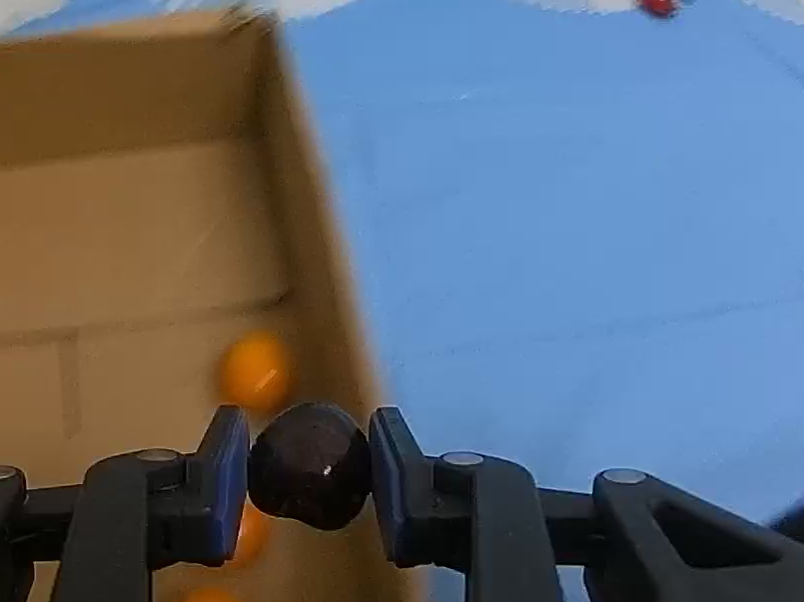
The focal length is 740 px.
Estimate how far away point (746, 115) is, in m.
0.569
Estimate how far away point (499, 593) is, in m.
0.068
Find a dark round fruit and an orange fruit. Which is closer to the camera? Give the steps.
Dark round fruit: pixel (308, 458), depth: about 13.1 cm
Orange fruit: pixel (258, 372), depth: about 36.0 cm
Compare the depths: 13.1 < 36.0
Answer: dark round fruit
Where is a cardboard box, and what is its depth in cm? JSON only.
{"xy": [19, 251], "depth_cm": 43.0}
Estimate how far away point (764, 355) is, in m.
0.428
